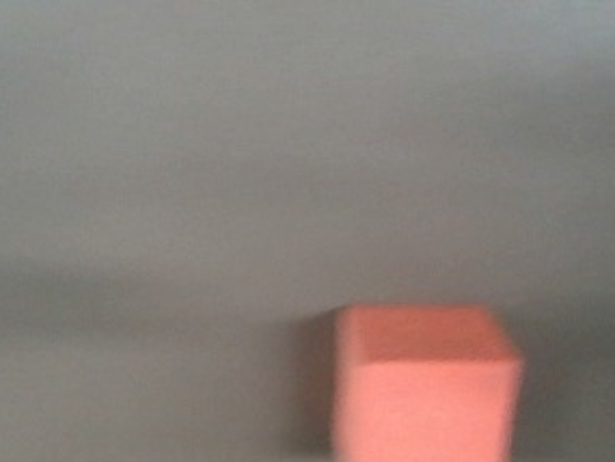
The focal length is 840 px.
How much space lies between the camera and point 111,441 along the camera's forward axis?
1.205ft

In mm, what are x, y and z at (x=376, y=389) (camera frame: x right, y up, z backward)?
(25, -58, -307)

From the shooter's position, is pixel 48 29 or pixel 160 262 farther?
pixel 160 262

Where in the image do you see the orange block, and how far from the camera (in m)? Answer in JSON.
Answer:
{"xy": [426, 406], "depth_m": 0.310}

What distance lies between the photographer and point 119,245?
1.131 ft

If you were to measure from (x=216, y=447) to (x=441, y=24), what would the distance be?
8.03 inches

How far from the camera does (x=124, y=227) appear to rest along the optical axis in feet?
1.125

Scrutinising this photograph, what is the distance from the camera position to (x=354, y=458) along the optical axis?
1.046 ft

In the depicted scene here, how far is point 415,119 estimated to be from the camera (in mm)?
336

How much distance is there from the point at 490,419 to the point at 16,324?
0.651 feet

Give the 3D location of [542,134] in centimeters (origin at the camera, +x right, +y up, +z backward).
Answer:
(9.5, 3.9, -33.9)

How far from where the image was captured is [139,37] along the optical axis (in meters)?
0.324

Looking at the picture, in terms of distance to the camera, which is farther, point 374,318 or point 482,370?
point 374,318

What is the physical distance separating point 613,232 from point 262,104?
0.156m

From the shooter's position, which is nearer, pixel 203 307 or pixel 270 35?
pixel 270 35

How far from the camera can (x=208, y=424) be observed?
14.45 inches

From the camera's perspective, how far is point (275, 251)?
348 millimetres

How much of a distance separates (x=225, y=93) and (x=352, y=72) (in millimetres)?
51
